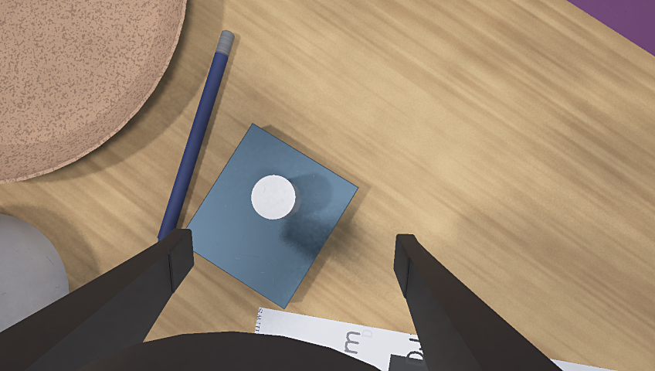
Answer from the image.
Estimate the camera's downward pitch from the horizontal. 86°
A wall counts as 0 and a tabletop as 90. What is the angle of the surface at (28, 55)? 90°
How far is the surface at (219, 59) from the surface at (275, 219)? 4.3 inches
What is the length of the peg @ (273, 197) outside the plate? 1.2 inches
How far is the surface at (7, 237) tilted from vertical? 0°
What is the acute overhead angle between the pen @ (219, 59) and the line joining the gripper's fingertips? 76°
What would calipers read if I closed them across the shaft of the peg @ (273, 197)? 0.8 inches
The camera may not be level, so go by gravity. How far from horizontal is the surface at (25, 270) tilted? 90°
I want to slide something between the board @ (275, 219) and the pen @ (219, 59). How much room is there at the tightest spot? 0.3 inches
